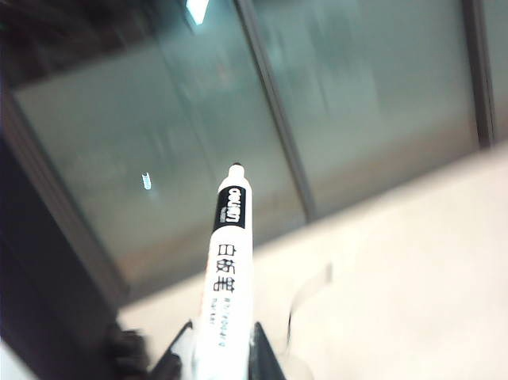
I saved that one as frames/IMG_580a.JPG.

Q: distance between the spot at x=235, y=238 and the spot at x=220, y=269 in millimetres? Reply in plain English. Measured in 3D, the distance from the spot at x=235, y=238 to the spot at x=220, y=269 is 16 mm.
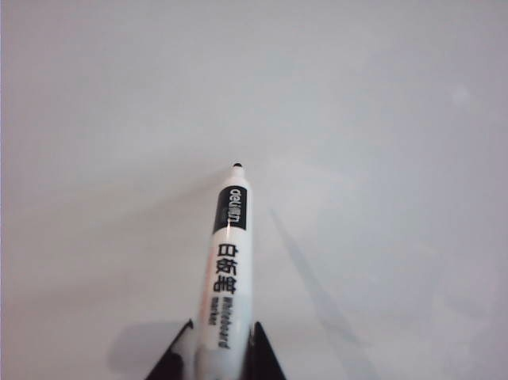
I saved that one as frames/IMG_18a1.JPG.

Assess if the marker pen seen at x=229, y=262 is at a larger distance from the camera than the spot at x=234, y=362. Yep.
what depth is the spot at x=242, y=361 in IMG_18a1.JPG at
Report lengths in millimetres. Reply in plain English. From the lens, the spot at x=242, y=361 in IMG_18a1.JPG is about 83 mm away.
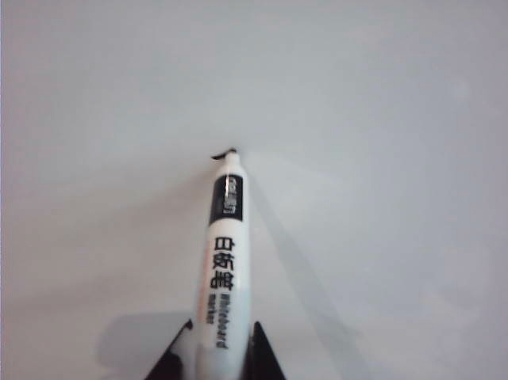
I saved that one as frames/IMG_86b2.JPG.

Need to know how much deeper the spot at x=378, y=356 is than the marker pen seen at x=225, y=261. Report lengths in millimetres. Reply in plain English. The camera's distance to the spot at x=378, y=356 is greater than its distance to the marker pen seen at x=225, y=261 by 49 mm.
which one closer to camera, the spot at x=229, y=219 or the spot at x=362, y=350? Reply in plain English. Of the two, the spot at x=229, y=219 and the spot at x=362, y=350, the one nearest the camera is the spot at x=229, y=219.
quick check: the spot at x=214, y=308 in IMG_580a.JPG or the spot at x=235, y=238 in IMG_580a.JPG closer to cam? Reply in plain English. Of the spot at x=214, y=308 in IMG_580a.JPG and the spot at x=235, y=238 in IMG_580a.JPG, the shallower in depth is the spot at x=214, y=308 in IMG_580a.JPG.
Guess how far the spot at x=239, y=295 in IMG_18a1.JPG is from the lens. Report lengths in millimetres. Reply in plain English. From the lens, the spot at x=239, y=295 in IMG_18a1.JPG is about 110 mm away.
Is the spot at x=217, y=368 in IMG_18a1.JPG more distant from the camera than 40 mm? Yep.
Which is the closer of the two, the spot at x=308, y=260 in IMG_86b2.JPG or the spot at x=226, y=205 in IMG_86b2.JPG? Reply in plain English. In the comparison between the spot at x=308, y=260 in IMG_86b2.JPG and the spot at x=226, y=205 in IMG_86b2.JPG, the closer to the camera is the spot at x=226, y=205 in IMG_86b2.JPG.
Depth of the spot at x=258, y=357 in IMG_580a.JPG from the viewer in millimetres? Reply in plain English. Measured from the camera, the spot at x=258, y=357 in IMG_580a.JPG is 82 mm away.
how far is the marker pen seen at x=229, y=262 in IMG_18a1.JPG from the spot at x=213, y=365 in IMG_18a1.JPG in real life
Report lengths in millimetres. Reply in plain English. The actual distance between the spot at x=213, y=365 in IMG_18a1.JPG and the marker pen seen at x=229, y=262 in IMG_18a1.JPG is close to 42 mm.
